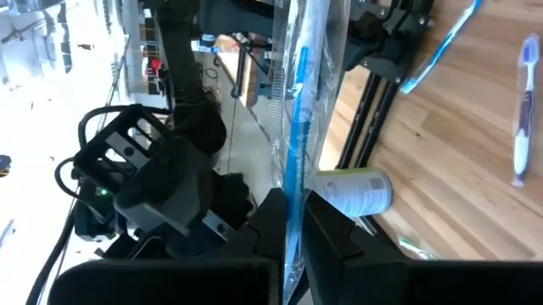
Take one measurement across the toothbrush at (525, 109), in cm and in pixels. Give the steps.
Actual size ≈ 20.0 cm
Endpoints: (519, 186), (531, 35)
Size in pixels = √((531 − 519)² + (186 − 35)²) = 151 px
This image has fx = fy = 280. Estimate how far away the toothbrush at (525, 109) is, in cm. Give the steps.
Distance from the camera = focal length × actual size / size in pixels = 280 × 20.0 / 151 = 37.1 cm
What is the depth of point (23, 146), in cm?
327.6
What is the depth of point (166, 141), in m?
0.179
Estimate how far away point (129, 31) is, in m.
4.421
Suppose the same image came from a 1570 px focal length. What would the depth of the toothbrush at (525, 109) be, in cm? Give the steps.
Distance from the camera = focal length × actual size / size in pixels = 1570 × 20.0 / 151 = 207.9 cm
